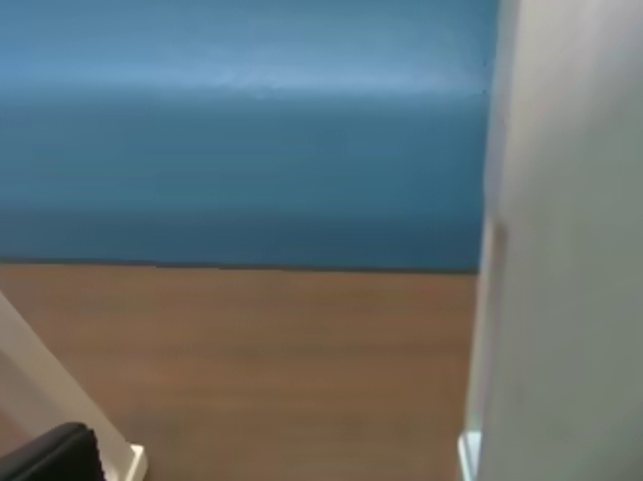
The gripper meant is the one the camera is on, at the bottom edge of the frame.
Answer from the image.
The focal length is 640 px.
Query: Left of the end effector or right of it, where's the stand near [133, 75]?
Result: left
